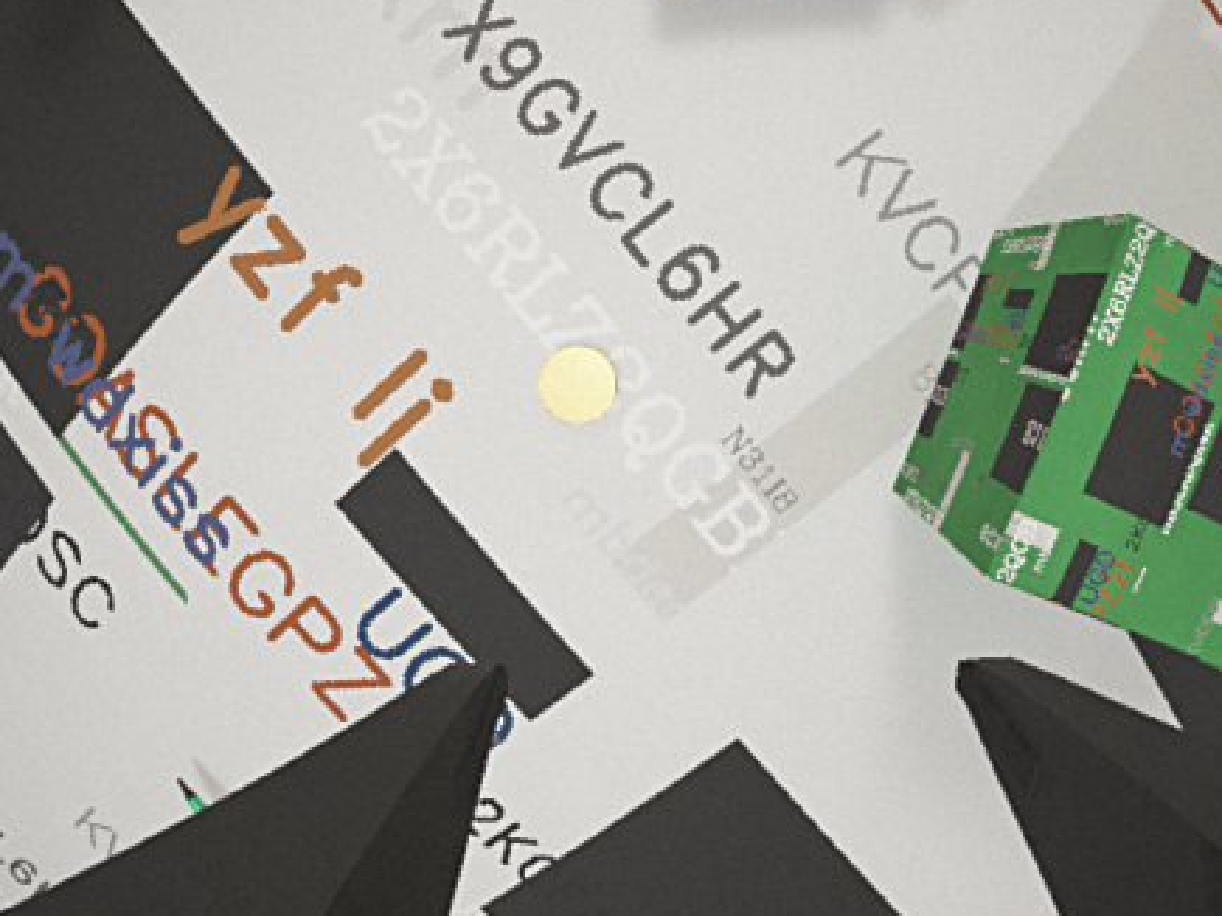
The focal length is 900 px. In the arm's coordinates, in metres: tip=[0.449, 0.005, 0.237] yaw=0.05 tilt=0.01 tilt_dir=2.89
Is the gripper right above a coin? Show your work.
Coin: at (577, 383)
Spot straight below the gripper: (698, 462)
Gap right in the image ≈ -0.035 m
Gap up in the image ≈ 0.024 m
Image right, in the arm's axes = (cos(yaw), sin(yaw)) = (cos(0.05), sin(0.05)) = (0.999, 0.050)
Image up, in the arm's axes = (-sin(yaw), cos(yaw)) = (-0.050, 0.999)
Move = gap right * image right + gap up * image up = -0.035 * (0.999, 0.050) + 0.024 * (-0.050, 0.999) = (-0.036, 0.022) m
New position = tip + move = (0.449, 0.005) + (-0.036, 0.022) = (0.413, 0.027) m
Distance to move = sqrt((-0.036)^2 + 0.022^2) = 0.042 m
Lined up (within 0.02 m)? 0.042 >= 0.02, so no
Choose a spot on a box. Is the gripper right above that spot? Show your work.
Box: at (1133, 434)
Spot straight below the gripper: (698, 462)
Gap right in the image ≈ 0.090 m
Gap up in the image ≈ 0.024 m
Image right, in the arm's axes = (cos(yaw), sin(yaw)) = (cos(0.05), sin(0.05)) = (0.999, 0.050)
Image up, in the arm's axes = (-sin(yaw), cos(yaw)) = (-0.050, 0.999)
Move = gap right * image right + gap up * image up = 0.090 * (0.999, 0.050) + 0.024 * (-0.050, 0.999) = (0.089, 0.028) m
New position = tip + move = (0.449, 0.005) + (0.089, 0.028) = (0.538, 0.033) m
Distance to move = sqrt(0.089^2 + 0.028^2) = 0.093 m
Lined up (within 0.02 m)? 0.093 >= 0.02, so no
